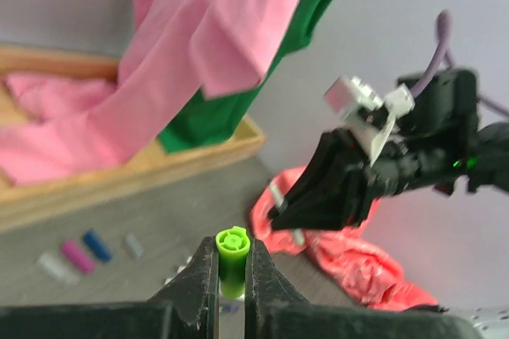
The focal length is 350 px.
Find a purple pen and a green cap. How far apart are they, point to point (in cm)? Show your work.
Purple pen: pixel (71, 249), depth ~ 36.9 cm
Green cap: pixel (233, 241), depth ~ 12.7 cm
Gap in the image plane ~ 17.8 cm
Depth gap = 36.9 - 12.7 = 24.2 cm
Straight-line distance = sqrt(gap in the image plane**2 + depth gap**2) = sqrt(17.8**2 + 24.2**2) = 30.0 cm
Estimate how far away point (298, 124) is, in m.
0.794
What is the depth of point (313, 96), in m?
0.760
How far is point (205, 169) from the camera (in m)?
0.634
